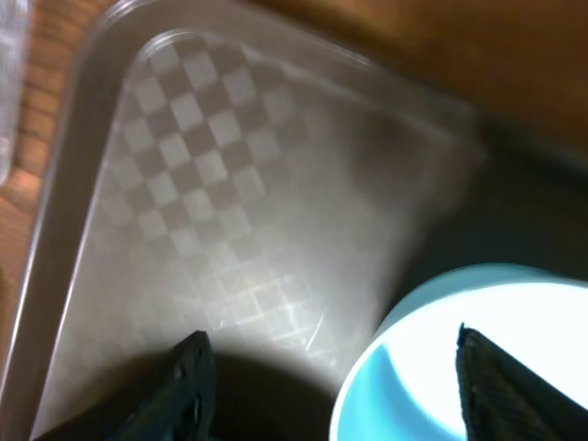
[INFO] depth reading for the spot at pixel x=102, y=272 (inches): 8
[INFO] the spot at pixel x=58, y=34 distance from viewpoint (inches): 7
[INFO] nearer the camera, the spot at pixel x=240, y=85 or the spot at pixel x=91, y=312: spot at pixel x=240, y=85
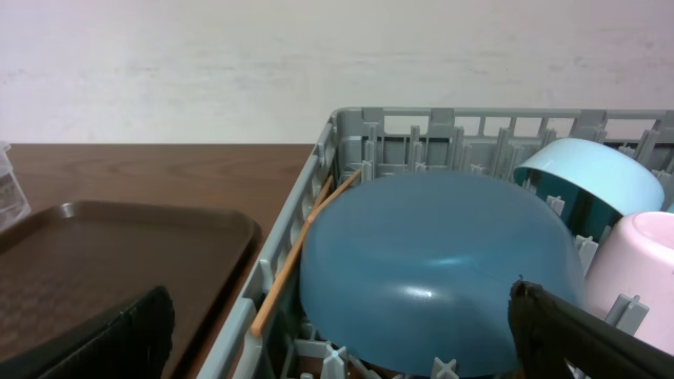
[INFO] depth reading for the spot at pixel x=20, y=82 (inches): 25
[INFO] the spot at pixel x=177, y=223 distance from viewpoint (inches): 17
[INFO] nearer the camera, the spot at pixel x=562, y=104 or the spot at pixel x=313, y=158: spot at pixel x=313, y=158
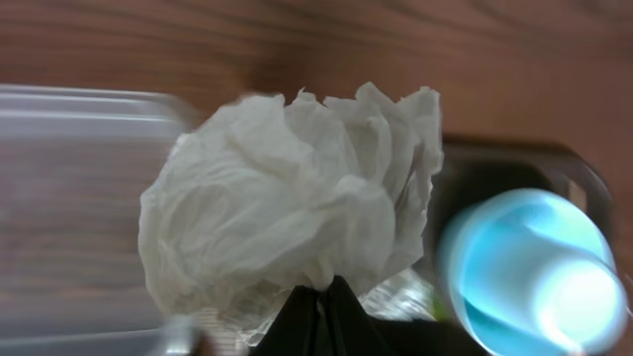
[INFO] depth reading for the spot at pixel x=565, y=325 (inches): 7
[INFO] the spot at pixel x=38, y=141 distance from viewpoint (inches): 9
